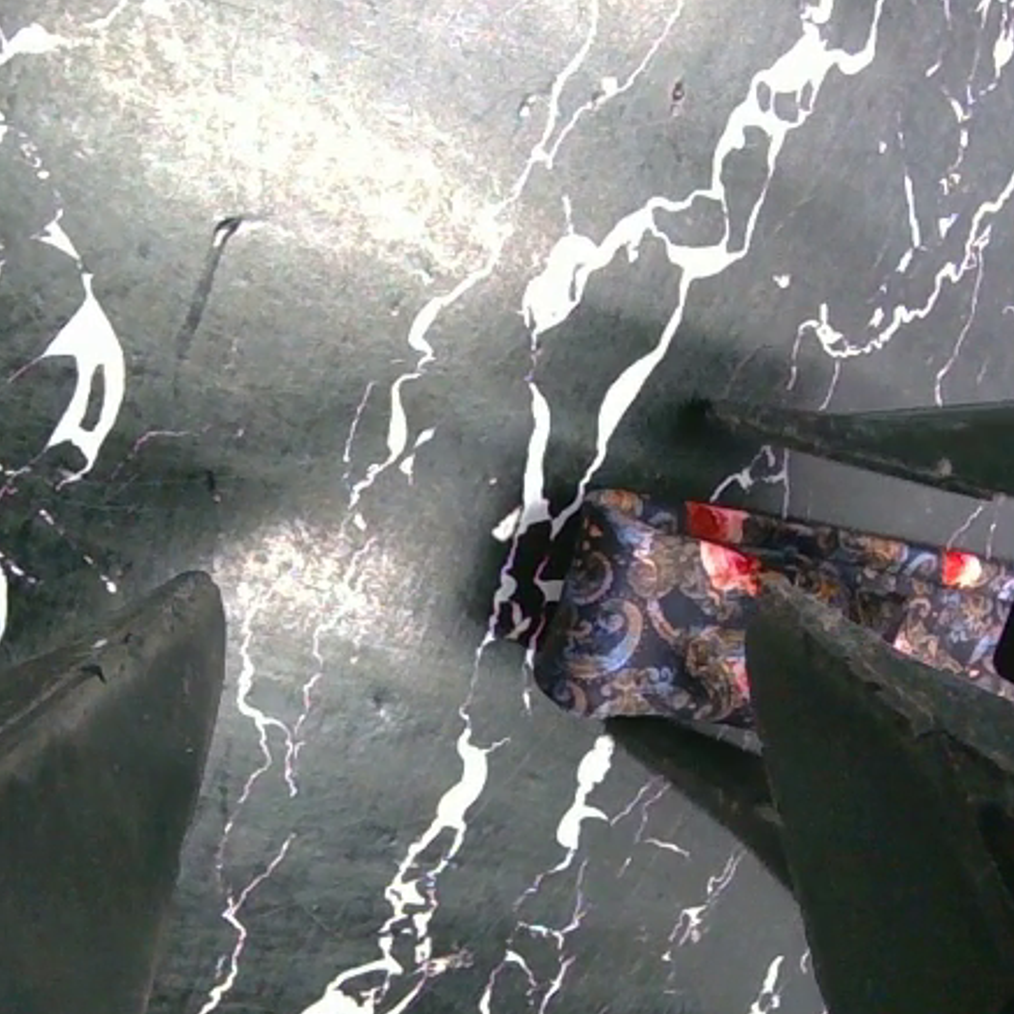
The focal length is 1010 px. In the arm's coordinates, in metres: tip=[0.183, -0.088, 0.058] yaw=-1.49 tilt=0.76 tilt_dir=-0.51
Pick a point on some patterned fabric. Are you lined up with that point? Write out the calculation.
Patterned fabric: pixel (641, 653)
Going straight down, the gripper lands at: (366, 519)
Offset right in the image ≈ 0.042 m
Offset up in the image ≈ -0.024 m
Image right, in the arm's axes = (cos(yaw), sin(yaw)) = (cos(-1.49), sin(-1.49)) = (0.081, -0.997)
Image up, in the arm's axes = (-sin(yaw), cos(yaw)) = (0.997, 0.081)
Move = offset right · image right + offset up · image up = 0.042 · (0.081, -0.997) + (-0.024) · (0.997, 0.081) = (-0.021, -0.044) m
Target = tip + move = (0.183, -0.088) + (-0.021, -0.044) = (0.162, -0.132) m
Length of the move = √((-0.021)² + (-0.044)²) = 0.049 m
Lined up (within 0.02 m)? 0.049 ≥ 0.02, so no
